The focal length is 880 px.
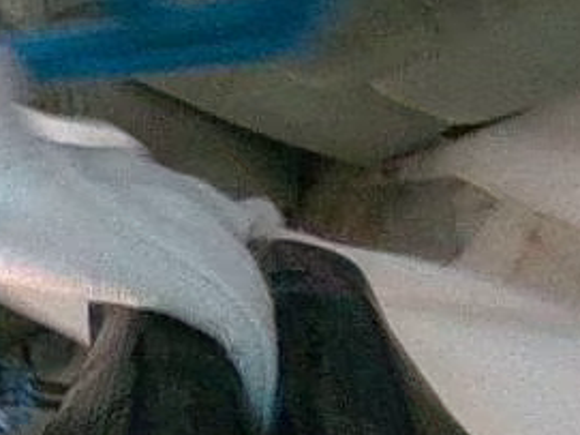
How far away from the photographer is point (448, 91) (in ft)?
3.13

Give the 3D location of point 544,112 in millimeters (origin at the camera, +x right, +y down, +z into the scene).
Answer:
(291, -121, 1049)

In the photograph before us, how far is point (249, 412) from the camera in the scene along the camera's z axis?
0.219 feet

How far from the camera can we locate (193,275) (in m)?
0.07

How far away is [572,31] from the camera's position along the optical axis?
86.9 centimetres

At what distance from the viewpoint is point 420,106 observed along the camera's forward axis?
98.9cm

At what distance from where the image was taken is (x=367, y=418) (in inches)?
2.52

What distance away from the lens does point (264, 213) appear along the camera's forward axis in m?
0.09

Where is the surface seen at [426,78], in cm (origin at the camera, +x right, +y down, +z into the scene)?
(13.8, -14.3, 92.0)

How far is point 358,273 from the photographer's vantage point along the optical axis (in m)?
0.08

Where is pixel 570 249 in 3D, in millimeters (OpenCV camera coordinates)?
(293, 34, 961)

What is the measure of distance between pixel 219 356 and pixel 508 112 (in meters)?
0.98

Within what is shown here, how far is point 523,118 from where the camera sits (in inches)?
41.94
